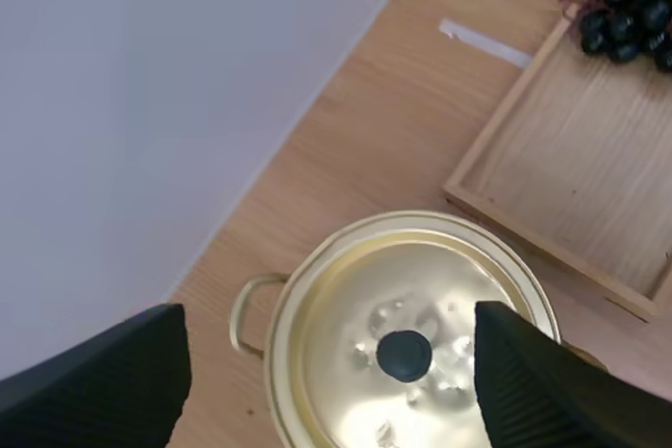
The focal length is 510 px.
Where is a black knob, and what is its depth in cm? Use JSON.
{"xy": [405, 350], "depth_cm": 27.8}
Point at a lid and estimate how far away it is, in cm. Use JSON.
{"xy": [370, 367], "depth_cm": 30.6}
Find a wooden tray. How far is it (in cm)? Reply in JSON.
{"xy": [604, 164], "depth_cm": 37.3}
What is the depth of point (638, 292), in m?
0.339
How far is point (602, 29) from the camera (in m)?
0.383
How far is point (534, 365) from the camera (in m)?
0.079
